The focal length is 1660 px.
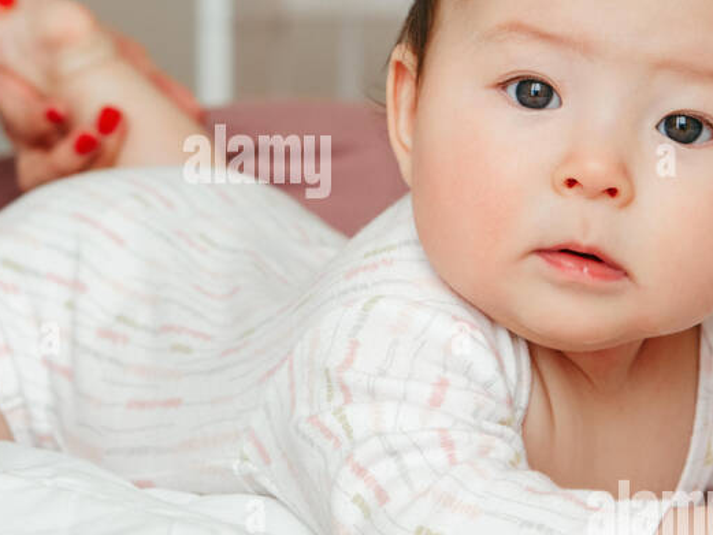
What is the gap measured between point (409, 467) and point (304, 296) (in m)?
0.15

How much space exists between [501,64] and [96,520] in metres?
0.24

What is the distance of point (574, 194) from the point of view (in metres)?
0.65

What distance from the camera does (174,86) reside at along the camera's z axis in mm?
1173

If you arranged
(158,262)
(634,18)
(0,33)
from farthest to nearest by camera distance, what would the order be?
(0,33) → (158,262) → (634,18)

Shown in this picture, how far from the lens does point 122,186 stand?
0.95m

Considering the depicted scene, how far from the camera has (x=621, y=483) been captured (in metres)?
0.79

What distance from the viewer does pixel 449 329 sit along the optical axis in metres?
0.68

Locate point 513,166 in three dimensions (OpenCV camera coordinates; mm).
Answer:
(62, -40, 657)

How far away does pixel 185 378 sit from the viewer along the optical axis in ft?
2.71

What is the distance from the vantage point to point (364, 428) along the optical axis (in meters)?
0.66

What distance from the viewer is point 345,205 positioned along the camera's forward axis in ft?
3.91

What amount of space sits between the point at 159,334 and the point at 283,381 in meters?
0.17

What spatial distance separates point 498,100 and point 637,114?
0.05 metres

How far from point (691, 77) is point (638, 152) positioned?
37mm

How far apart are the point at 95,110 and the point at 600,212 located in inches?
20.4

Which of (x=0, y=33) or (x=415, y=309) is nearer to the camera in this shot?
(x=415, y=309)

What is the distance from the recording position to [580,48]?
2.16 feet

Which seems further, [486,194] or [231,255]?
[231,255]

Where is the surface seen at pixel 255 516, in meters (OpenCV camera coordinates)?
(-0.04, 0.10, 0.69)

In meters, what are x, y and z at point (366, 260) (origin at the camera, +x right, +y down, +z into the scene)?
(0.00, 0.00, 0.72)

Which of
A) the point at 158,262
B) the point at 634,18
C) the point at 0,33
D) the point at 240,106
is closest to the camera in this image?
the point at 634,18

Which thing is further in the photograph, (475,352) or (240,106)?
(240,106)
